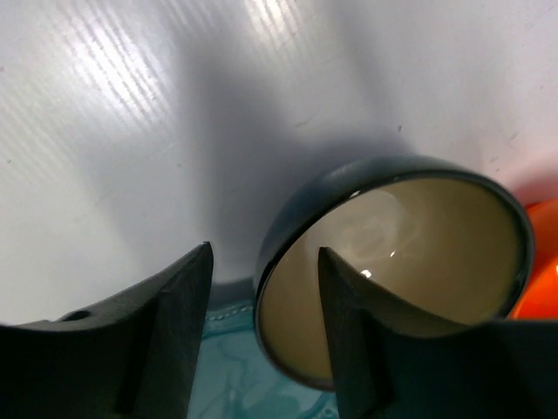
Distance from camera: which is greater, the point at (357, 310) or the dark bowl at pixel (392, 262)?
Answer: The dark bowl at pixel (392, 262)
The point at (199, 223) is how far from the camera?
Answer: About 18.5 centimetres
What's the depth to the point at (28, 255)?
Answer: About 17.9 centimetres
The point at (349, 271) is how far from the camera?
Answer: About 11.0 centimetres
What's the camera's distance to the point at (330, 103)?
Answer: About 16.4 centimetres
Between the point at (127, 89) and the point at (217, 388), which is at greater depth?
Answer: The point at (217, 388)
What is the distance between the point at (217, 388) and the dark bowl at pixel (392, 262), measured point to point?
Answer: About 15.4 centimetres
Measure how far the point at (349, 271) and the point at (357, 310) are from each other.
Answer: About 3.1 centimetres
